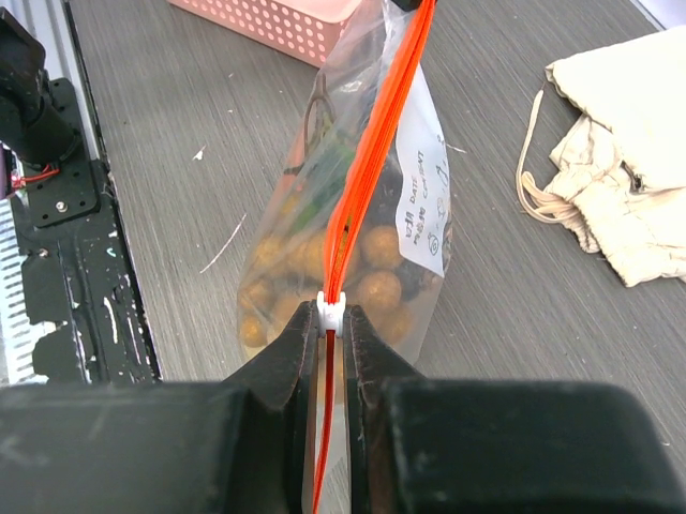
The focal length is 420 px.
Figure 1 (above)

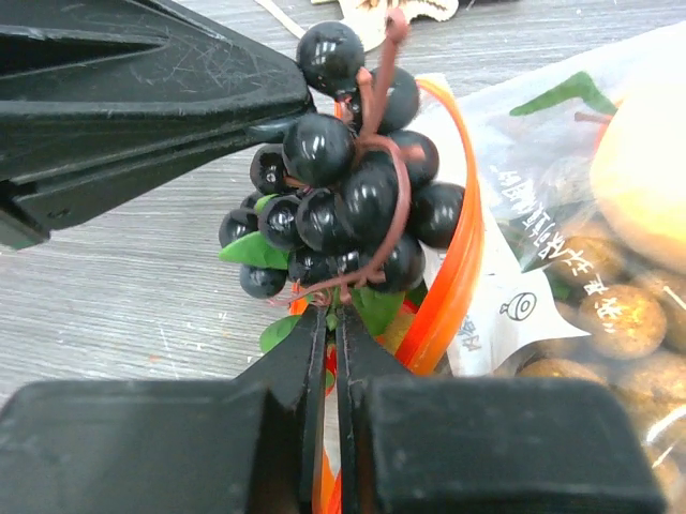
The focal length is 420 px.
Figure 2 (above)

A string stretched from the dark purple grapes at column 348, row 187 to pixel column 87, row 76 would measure 6.4 cm.
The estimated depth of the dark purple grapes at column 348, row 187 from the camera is 9.9 cm.
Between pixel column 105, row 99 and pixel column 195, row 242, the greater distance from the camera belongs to pixel column 195, row 242.
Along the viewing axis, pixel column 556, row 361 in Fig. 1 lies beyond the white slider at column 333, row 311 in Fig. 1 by 25.5 cm.
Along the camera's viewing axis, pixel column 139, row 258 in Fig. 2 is 29.0 cm out.
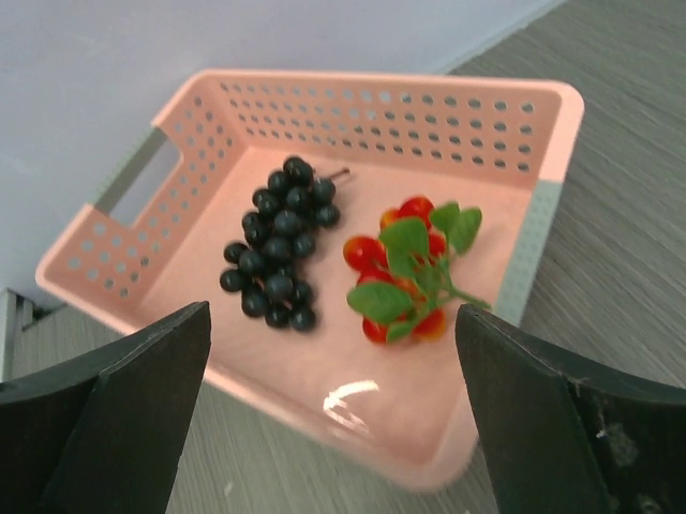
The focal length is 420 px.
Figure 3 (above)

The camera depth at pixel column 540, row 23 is 36.4 cm.
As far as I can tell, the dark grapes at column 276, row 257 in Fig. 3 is 28.1 cm from the camera.
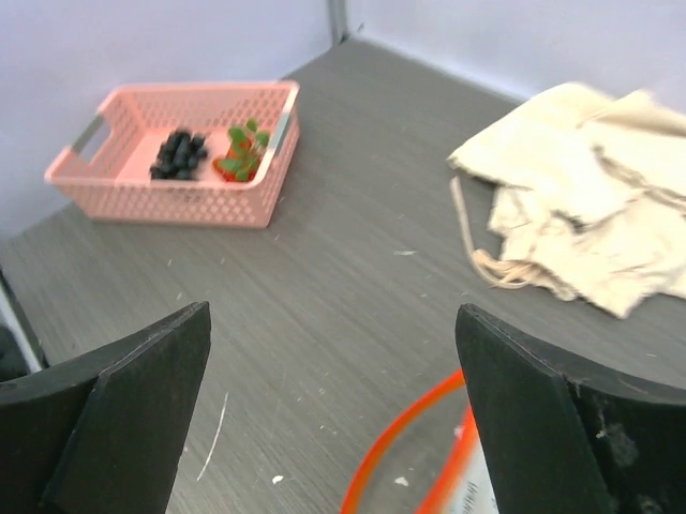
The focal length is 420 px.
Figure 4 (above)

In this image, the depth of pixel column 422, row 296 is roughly 45.4 cm.
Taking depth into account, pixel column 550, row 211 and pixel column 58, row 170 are 59.4 cm apart.
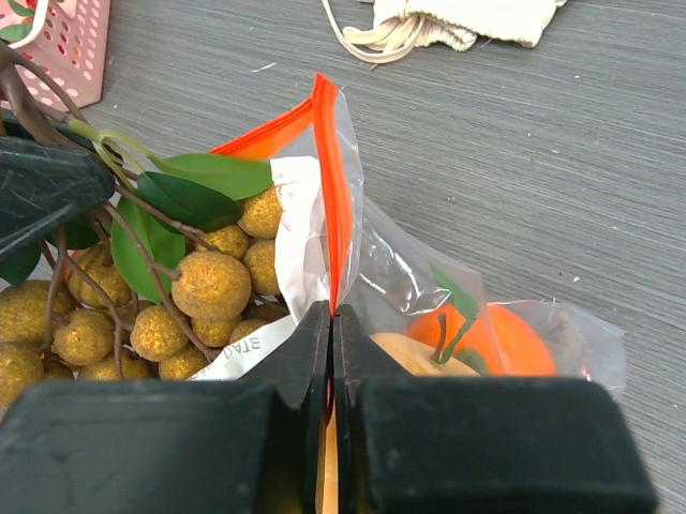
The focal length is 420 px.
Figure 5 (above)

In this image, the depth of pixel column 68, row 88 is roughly 39.7 cm.
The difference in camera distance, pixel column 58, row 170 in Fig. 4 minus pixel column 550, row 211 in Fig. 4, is 9.6 cm.
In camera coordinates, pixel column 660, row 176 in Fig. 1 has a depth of 39.6 cm.
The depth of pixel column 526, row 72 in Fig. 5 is 31.1 cm.
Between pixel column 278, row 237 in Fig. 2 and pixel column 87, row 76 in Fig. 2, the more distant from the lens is pixel column 278, row 237 in Fig. 2.
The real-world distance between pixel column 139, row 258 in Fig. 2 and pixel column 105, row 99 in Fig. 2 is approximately 21.8 cm.
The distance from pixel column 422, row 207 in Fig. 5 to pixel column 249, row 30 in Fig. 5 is 25.8 cm.
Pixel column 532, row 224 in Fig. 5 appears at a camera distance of 27.3 cm.
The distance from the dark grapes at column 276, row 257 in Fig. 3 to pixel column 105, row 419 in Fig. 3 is 20.1 cm.
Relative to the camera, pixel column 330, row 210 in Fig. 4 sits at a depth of 54.5 cm.
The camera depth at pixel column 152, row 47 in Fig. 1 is 54.2 cm.
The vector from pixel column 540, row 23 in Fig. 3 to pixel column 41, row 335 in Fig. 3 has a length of 52.2 cm.
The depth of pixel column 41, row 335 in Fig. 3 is 37.4 cm.
